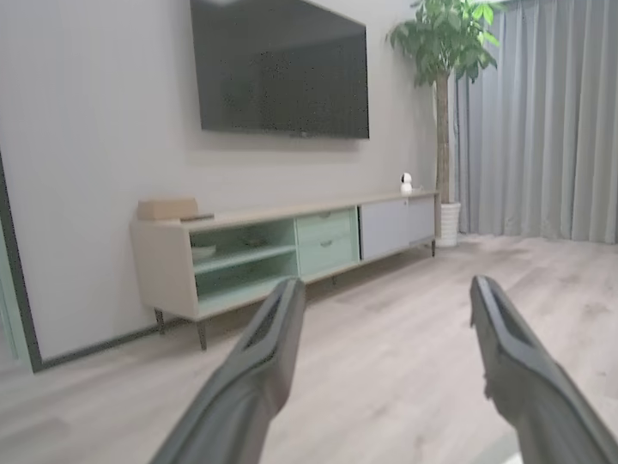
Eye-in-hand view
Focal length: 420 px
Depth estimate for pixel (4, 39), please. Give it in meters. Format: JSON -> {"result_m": 1.60}
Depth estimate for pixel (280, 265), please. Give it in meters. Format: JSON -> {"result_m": 2.10}
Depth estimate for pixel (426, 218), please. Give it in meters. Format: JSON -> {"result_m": 2.90}
